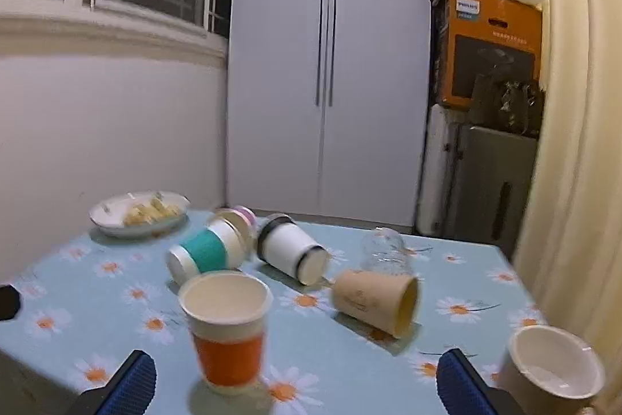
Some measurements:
> Measure the tan cup near <378, 300> for me, longest side. Tell me briefly.
Around 98 mm, longest side.
> Width across the tan cup near <378, 300>, please. Tell me briefly.
Maybe 57 mm.
> From the camera's point of view, is the beige cup near <553, 374> or the teal-banded cup near <216, 248> farther away? Answer in a sentence.
The teal-banded cup sits farther back.
> Camera distance of the tan cup near <378, 300>? Tell me briefly.
Approximately 356 mm.
